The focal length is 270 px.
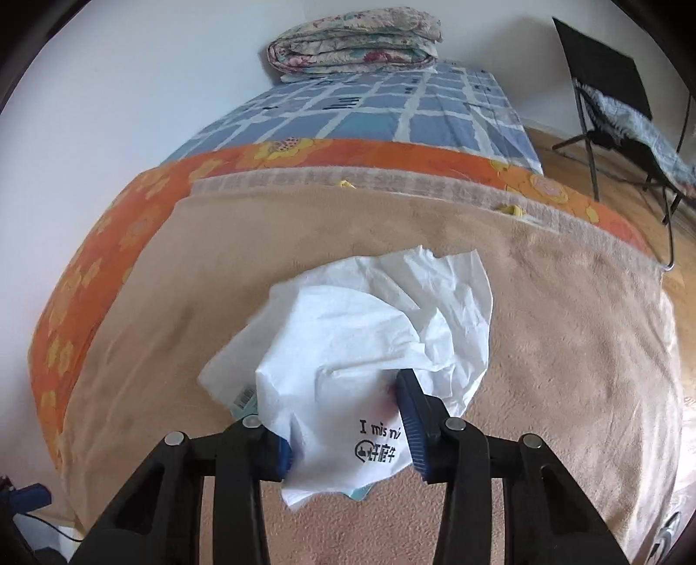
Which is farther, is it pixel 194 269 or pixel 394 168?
pixel 394 168

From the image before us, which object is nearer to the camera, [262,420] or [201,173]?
[262,420]

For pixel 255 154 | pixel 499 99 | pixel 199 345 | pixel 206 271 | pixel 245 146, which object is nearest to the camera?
pixel 199 345

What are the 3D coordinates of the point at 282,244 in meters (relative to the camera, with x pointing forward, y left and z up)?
(0.225, 0.059, 0.050)

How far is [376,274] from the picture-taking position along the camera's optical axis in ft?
0.548

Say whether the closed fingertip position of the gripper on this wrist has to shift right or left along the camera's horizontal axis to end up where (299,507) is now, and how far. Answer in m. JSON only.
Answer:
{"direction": "left", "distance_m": 0.031}

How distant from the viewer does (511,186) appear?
0.264m

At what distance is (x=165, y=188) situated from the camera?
1.324 feet

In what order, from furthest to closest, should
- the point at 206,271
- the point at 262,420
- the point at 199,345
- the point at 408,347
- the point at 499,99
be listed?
the point at 499,99, the point at 206,271, the point at 199,345, the point at 408,347, the point at 262,420

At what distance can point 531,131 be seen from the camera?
985 millimetres

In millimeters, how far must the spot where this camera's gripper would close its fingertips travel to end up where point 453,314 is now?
70

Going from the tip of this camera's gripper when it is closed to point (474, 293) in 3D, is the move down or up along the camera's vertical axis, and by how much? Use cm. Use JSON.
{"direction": "up", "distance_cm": 4.2}

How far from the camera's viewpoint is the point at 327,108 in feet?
1.760

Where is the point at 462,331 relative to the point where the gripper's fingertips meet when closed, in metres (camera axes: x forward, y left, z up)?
(0.015, -0.063, 0.019)

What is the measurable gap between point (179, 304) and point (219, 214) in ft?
0.389

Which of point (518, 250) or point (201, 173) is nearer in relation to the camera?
point (518, 250)

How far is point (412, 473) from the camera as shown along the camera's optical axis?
4.92 inches

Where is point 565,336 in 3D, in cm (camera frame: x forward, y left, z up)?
(14.7, -15.7, -2.5)

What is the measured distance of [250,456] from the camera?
61 mm

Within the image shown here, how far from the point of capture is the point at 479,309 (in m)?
0.158

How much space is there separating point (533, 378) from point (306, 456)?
0.145 m

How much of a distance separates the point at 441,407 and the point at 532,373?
0.344 feet

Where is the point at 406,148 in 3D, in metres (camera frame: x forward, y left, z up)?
(0.323, -0.079, 0.213)

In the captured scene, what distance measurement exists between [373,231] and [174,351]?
0.195 meters

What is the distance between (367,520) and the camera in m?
0.114

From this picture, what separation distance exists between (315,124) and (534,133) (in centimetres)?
128.9

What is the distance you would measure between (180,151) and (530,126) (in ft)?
5.590
